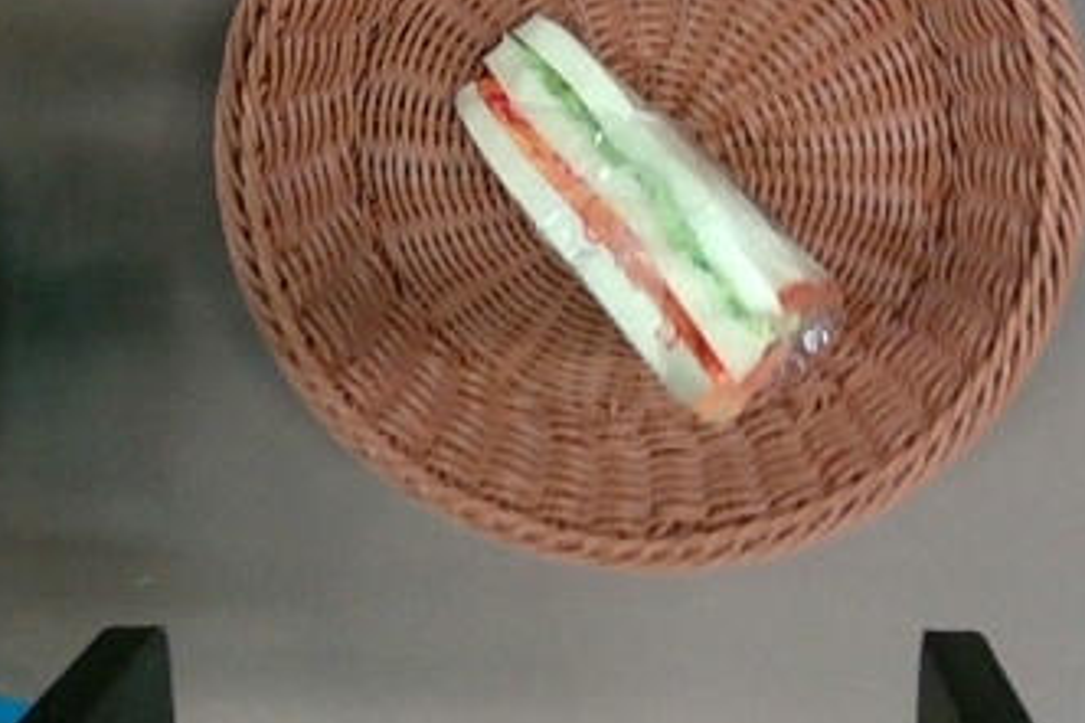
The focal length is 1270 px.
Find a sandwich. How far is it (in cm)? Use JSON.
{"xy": [648, 220], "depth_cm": 38.8}
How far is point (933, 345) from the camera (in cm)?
46.5
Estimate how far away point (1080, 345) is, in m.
0.499
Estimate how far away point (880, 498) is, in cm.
45.8
